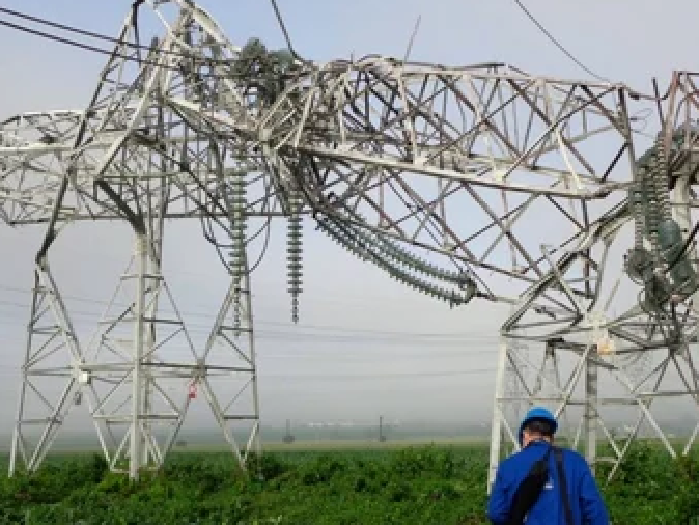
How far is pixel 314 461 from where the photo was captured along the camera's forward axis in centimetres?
2480

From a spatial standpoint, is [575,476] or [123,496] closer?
[575,476]

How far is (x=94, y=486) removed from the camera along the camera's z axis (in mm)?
20562

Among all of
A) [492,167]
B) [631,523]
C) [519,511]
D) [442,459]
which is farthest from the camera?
[442,459]

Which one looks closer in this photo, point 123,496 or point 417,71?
point 417,71

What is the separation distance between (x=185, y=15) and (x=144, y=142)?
9.91ft

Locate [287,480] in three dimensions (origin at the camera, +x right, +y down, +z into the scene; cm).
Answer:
(-148, 541, 2208)

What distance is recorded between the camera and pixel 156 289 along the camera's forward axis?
2145 cm

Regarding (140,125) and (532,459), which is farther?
(140,125)

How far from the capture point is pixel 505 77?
1449 centimetres

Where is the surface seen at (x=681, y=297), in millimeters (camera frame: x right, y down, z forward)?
(5161, 547, 12951)

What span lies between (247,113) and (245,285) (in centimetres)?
563

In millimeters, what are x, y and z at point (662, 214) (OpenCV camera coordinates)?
(4937, -752, 13106)

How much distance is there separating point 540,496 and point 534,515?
130 millimetres

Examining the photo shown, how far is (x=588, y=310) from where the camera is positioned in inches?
595

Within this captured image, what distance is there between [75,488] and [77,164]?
7844 millimetres

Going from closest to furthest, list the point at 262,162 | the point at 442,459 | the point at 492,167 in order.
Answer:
the point at 492,167
the point at 262,162
the point at 442,459

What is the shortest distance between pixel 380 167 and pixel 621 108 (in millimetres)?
4359

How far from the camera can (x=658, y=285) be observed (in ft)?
43.3

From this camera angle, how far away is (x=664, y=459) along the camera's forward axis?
2160 cm

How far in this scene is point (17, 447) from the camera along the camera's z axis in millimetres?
23390

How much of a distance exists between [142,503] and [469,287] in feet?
24.4

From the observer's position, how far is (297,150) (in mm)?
16120
